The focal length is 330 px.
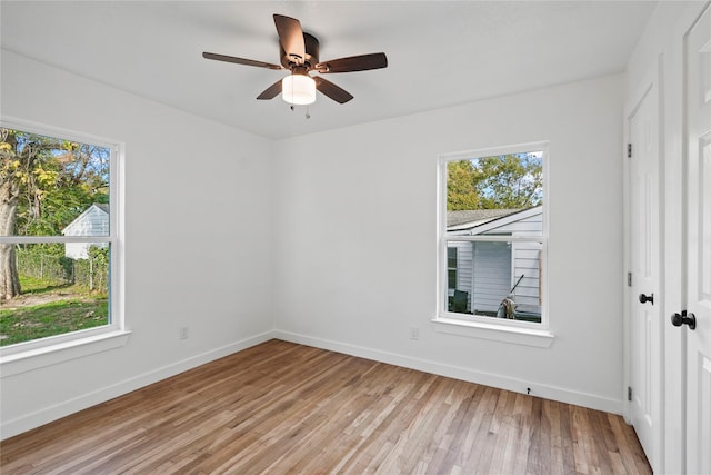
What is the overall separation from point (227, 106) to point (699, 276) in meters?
3.48

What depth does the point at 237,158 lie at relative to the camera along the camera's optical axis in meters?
3.86

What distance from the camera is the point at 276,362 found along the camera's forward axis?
354cm

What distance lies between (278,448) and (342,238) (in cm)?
219

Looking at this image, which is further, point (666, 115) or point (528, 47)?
point (528, 47)

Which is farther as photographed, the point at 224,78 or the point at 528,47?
the point at 224,78

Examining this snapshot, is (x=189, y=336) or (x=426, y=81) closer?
(x=426, y=81)

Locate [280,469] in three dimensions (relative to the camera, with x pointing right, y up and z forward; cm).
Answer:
(-43, -134, 192)

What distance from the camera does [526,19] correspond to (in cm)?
190

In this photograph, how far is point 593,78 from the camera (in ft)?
8.45

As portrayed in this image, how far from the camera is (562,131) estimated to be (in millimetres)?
2703

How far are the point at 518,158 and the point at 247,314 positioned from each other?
3360 mm

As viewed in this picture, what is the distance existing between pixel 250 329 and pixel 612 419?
3.54 metres

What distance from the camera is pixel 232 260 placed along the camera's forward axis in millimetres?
3828

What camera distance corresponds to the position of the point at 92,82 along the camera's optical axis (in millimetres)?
2648

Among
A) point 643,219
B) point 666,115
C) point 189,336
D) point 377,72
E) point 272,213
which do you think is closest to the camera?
point 666,115

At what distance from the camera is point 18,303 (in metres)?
2.39

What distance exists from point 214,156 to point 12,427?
2673 millimetres

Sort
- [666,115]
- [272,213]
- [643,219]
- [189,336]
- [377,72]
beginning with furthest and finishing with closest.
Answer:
[272,213] → [189,336] → [377,72] → [643,219] → [666,115]

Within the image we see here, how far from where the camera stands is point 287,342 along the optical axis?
417 centimetres

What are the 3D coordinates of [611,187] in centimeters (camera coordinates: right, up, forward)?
(195, 38, 253)

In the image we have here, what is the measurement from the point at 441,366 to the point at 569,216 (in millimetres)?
1762

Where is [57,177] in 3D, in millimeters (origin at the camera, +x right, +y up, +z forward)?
(-2320, 467, 2582)
